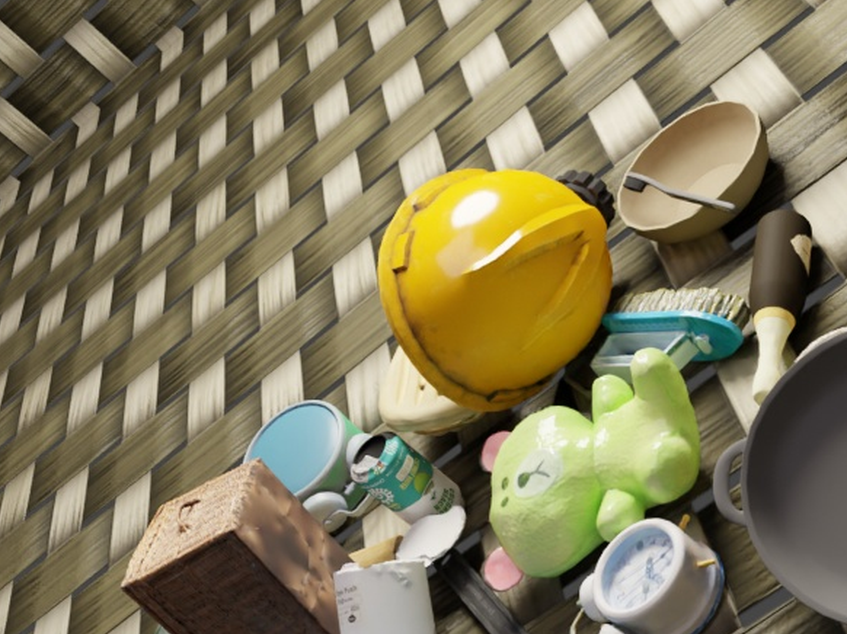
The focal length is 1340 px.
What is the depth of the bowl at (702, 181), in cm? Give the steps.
Edge pixels: (623, 223), (765, 129)
Actual size parallel to the image plane ≈ 15.4 cm
Size in the image = √((765 − 623)² + (223 − 129)²) = 170 px
Depth = focal length × actual size / size in the image = 1340 × 15.4 / 170 = 121.4 cm
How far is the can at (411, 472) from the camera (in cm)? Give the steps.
Edge pixels: (353, 436), (444, 513)
Actual size parallel to the image plane ≈ 10.5 cm
Size in the image = √((444 − 353)² + (513 − 436)²) = 119 px
Depth = focal length × actual size / size in the image = 1340 × 10.5 / 119 = 118.2 cm
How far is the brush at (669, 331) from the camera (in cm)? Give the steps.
Edge pixels: (590, 362), (748, 332)
Actual size parallel to the image plane ≈ 13.2 cm
Size in the image = √((748 − 590)² + (362 − 332)²) = 161 px
Depth = focal length × actual size / size in the image = 1340 × 13.2 / 161 = 109.9 cm
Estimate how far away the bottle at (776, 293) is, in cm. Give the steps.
Edge pixels: (780, 209), (759, 404)
Actual size parallel to the image plane ≈ 15.4 cm
Size in the image = √((780 − 759)² + (404 − 209)²) = 196 px
Depth = focal length × actual size / size in the image = 1340 × 15.4 / 196 = 105.3 cm
